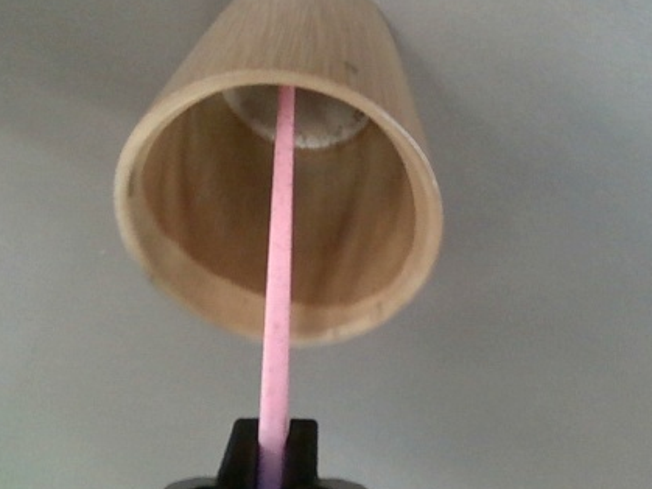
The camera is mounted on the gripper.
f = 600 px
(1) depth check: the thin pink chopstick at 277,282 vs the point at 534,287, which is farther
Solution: The point at 534,287
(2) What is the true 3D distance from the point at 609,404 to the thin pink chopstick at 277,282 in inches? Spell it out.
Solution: Eleven inches
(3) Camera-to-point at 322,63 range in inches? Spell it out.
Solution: Six inches
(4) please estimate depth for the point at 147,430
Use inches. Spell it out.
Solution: Fifteen inches
